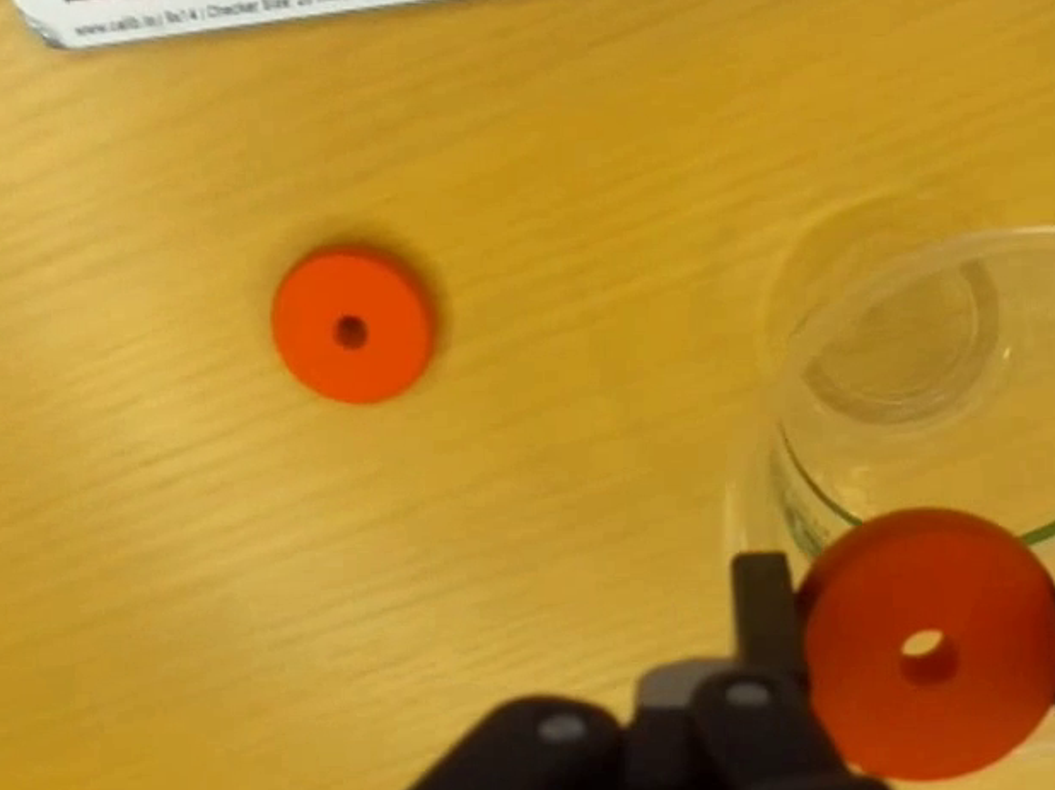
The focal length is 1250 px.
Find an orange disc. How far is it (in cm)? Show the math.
Pixel: (929, 591)
Edges: (913, 511), (955, 776)
Apparent size = √((955 - 913)² + (776 - 511)²) = 268 px
Real size ≈ 3.7 cm
Depth = focal length · real size / apparent size = 1250 · 3.7 / 268 = 17.3 cm
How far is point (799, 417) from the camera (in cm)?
30.6
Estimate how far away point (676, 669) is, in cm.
14.5
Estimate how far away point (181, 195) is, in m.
0.283
